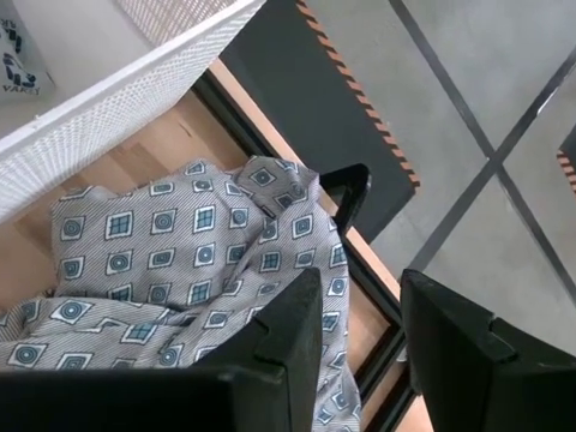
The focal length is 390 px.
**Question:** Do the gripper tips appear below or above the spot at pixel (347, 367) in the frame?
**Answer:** above

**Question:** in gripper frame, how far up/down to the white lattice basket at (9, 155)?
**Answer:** 2.8 centimeters up

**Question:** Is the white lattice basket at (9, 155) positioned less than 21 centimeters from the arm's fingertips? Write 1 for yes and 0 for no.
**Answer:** 1

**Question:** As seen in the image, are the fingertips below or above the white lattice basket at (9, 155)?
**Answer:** below

